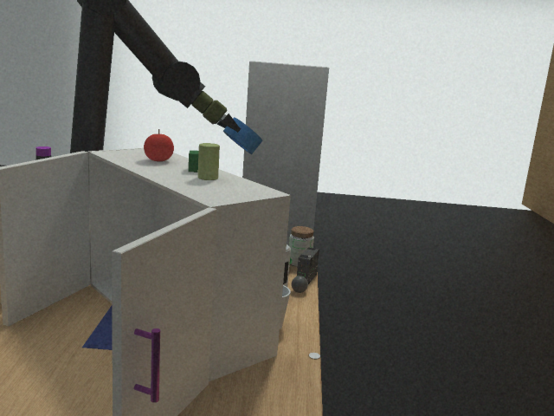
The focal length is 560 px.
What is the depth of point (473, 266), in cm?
403.7
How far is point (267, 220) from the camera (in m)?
0.949
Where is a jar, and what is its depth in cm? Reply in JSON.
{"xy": [299, 242], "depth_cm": 146.2}
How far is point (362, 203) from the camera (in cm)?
551.6
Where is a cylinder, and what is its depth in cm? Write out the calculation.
Location: (209, 161)
Endpoints: (208, 180), (209, 143)
Apparent span = √((209 − 208)² + (180 − 143)²) = 37 px
True span ≈ 6.7 cm
Distance = focal length × true span / apparent span = 560 × 6.7 / 37 = 101.4 cm
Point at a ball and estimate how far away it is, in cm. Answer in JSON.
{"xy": [299, 284], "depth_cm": 131.2}
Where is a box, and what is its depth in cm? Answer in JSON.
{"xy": [308, 263], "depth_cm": 135.9}
